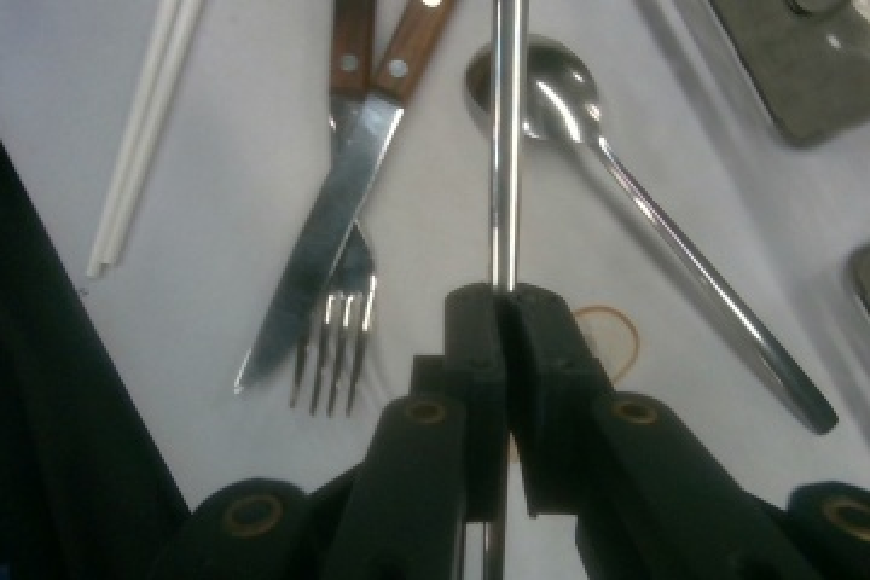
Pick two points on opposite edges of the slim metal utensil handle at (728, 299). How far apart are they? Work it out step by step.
Physical span ≈ 13.0 cm
Edges: (601, 138), (830, 428)
Apparent span = √((830 - 601)² + (428 - 138)²) = 370 px
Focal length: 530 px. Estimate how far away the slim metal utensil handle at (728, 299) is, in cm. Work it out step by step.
Distance = focal length × physical span / apparent span = 530 × 13.0 / 370 = 18.6 cm
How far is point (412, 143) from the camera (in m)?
0.183
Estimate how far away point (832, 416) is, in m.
0.183
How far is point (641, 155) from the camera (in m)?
0.188
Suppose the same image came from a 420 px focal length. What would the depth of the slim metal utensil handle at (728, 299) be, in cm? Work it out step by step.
Distance = focal length × physical span / apparent span = 420 × 13.0 / 370 = 14.8 cm
